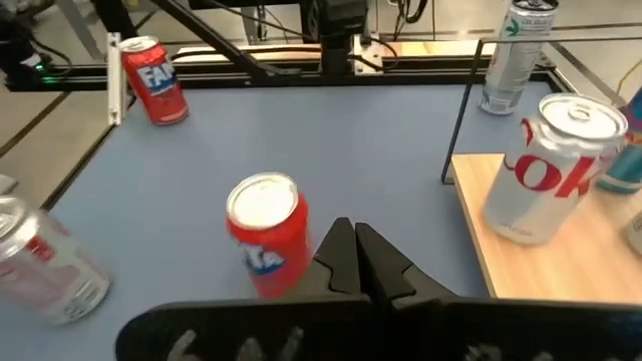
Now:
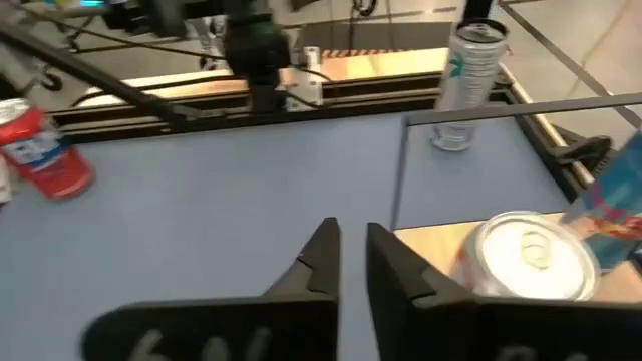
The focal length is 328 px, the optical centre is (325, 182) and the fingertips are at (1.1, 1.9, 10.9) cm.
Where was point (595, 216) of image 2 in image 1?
[628, 131]
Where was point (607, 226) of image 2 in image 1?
[636, 136]
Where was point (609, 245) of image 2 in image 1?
[639, 156]
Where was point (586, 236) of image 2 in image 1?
[621, 150]
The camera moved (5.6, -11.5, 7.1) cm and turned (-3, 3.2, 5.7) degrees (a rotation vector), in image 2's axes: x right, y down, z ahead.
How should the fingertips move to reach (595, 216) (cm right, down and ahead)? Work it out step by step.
Same point in image 1: (628, 131)
Lens distortion: small
Without the rotation = (628, 131) rotated by (3, -3.2, -5.7) degrees = (592, 88)
Disparity in y = 88 - 216 = -128 px
Pixels from centre = 88 - 182 = -94 px
Depth = (focal length * move down - pixels from centre * move ahead) / disparity = (328 * (-11.5) - (-94) * 7.1) / (-128) = (-3772 - (-667.4)) / (-128) = -3104.6 / (-128) = 24.3 cm
Right of the camera: about 20.3 cm
Down from the camera: about 2.5 cm
From the fingertips = (right, down, depth) - fingertips = (20.3, 2.5, 24.3) - (1.1, 1.9, 10.9) = (19.2, 0.6, 13.4) cm
Between the fingers? no
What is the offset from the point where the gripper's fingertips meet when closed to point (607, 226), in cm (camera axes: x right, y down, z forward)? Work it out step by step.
Same point in image 1: (636, 136)
Lens distortion: small
Without the rotation = (636, 136) rotated by (3, -3.2, -5.7) degrees = (599, 92)
Disparity in y = 92 - 226 = -134 px
Pixels from centre = 92 - 182 = -90 px
Depth = (focal length * move down - pixels from centre * move ahead) / disparity = (328 * (-11.5) - (-90) * 7.1) / (-134) = (-3772 - (-639)) / (-134) = -3133 / (-134) = 23.4 cm
Right of the camera: about 20.4 cm
Down from the camera: about 3.2 cm
From the fingertips = (right, down, depth) - fingertips = (20.4, 3.2, 23.4) - (1.1, 1.9, 10.9) = (19.3, 1.3, 12.5) cm
Between the fingers? no
